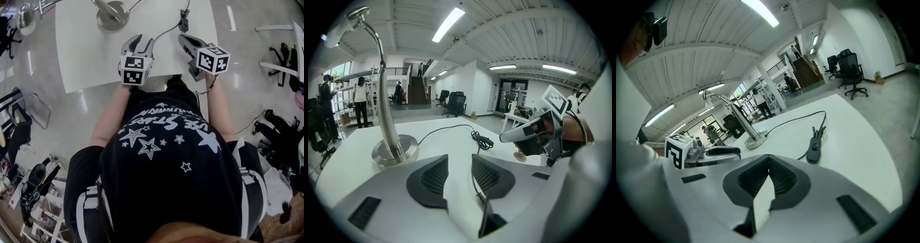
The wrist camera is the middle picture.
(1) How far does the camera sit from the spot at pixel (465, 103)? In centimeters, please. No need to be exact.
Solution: 364 cm
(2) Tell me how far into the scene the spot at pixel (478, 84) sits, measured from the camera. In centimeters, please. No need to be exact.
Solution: 319 cm
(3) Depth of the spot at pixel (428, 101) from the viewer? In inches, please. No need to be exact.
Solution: 187 in
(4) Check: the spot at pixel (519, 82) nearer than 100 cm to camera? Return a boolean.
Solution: false
